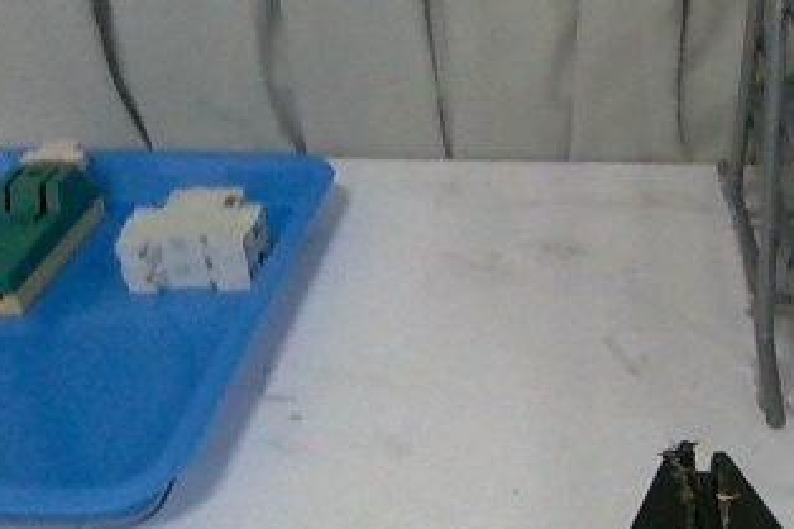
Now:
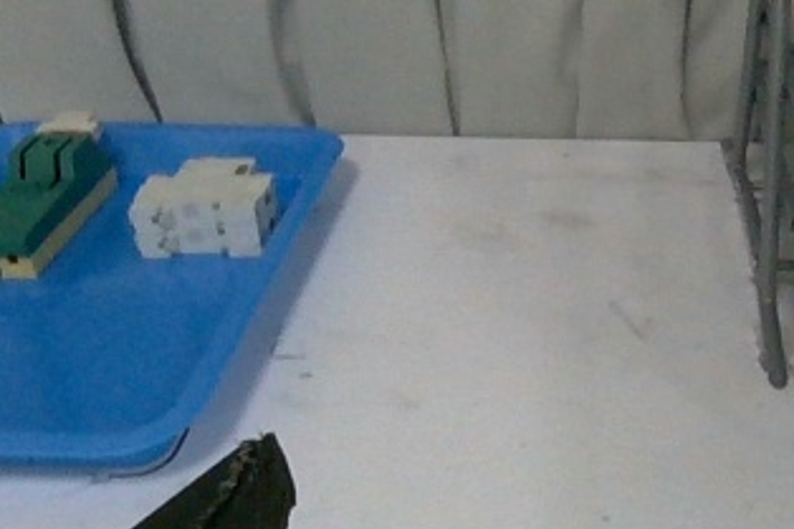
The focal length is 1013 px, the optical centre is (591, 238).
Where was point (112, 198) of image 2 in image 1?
[99, 230]
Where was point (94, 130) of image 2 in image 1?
[81, 159]
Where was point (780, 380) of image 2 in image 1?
[777, 421]
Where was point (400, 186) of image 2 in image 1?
[392, 212]
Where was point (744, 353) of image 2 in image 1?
[741, 391]
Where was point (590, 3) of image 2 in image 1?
[584, 27]
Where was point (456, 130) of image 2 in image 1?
[449, 153]
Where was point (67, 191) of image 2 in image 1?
[52, 223]
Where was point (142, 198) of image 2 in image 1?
[129, 232]
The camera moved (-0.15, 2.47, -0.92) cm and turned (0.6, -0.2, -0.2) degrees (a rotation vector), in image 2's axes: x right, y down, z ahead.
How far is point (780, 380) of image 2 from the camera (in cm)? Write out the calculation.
Same point in image 1: (777, 421)
Lens distortion: small
Corrected for the turn = (777, 421) rotated by (-0.6, 0.2, 0.2) degrees = (780, 433)
Parallax in y = 433 - 380 = 53 px
Pixels from centre = 433 - 238 = 195 px
Depth = (focal length * move down - pixels from centre * move ahead) / parallax = (1013 * 2.47 - 195 * (-0.92)) / 53 = (2502.11 - (-179.4)) / 53 = 2681.51 / 53 = 50.6 cm
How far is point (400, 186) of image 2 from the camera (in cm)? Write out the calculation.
Same point in image 1: (392, 212)
Lens distortion: small
Corrected for the turn = (392, 212) rotated by (-0.6, 0.2, 0.2) degrees = (396, 222)
Parallax in y = 222 - 186 = 36 px
Pixels from centre = 222 - 238 = -16 px
Depth = (focal length * move down - pixels from centre * move ahead) / parallax = (1013 * 2.47 - (-16) * (-0.92)) / 36 = (2502.11 - 14.72) / 36 = 2487.39 / 36 = 69.1 cm
